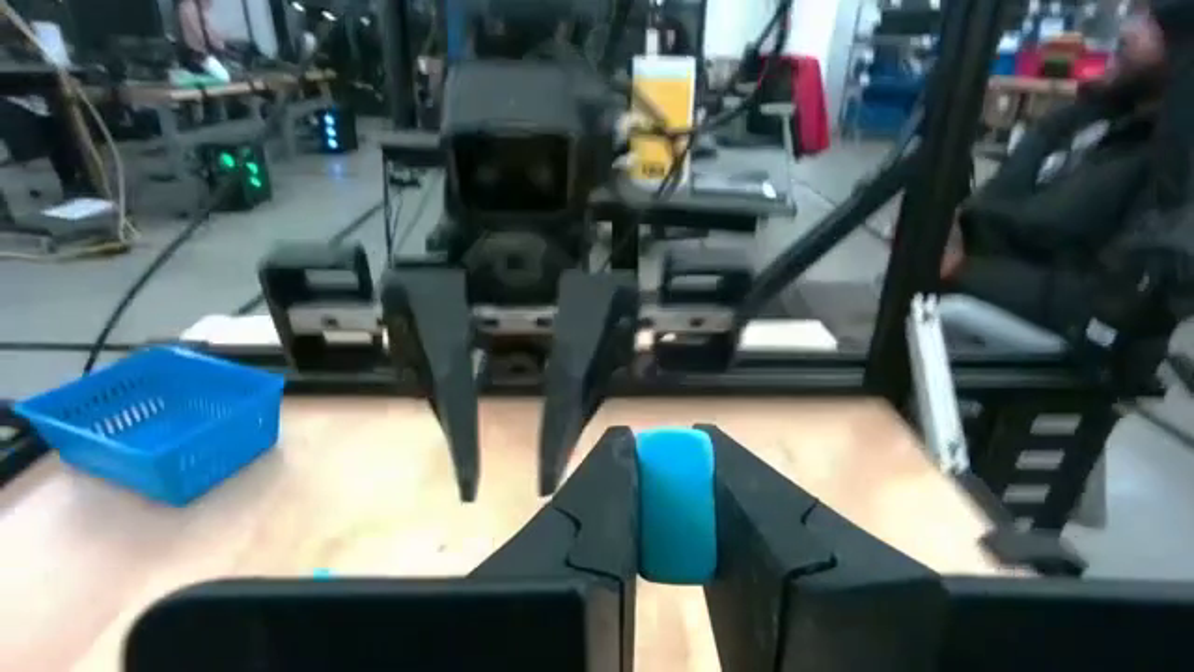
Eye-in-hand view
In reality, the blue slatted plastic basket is sixteen centimetres wide.
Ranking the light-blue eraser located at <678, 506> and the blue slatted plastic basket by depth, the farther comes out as the blue slatted plastic basket.
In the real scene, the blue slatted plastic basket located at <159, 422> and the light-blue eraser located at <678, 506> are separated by fifty-seven centimetres, point to point.
